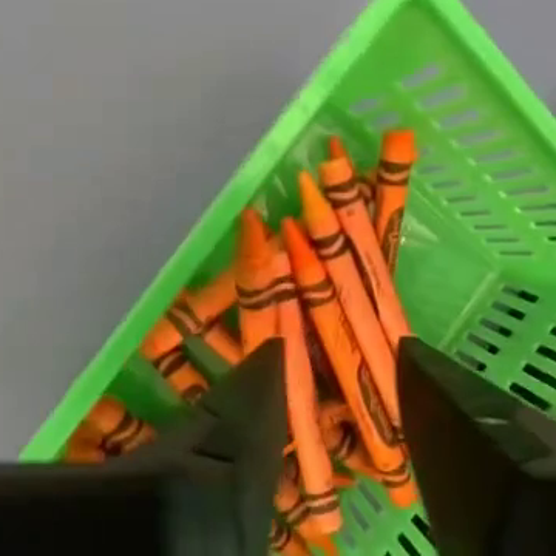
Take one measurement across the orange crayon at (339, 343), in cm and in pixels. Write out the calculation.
True span ≈ 8.9 cm
Opposite edges: (286, 218), (407, 504)
Apparent span = √((407 - 286)² + (504 - 218)²) = 311 px
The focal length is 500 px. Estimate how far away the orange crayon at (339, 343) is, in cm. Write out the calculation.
Distance = focal length × true span / apparent span = 500 × 8.9 / 311 = 14.3 cm
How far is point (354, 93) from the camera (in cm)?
13.7
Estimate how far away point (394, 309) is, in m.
0.13
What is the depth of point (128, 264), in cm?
14.6
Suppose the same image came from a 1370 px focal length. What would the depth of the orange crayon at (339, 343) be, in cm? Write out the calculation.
Distance = focal length × true span / apparent span = 1370 × 8.9 / 311 = 39.2 cm
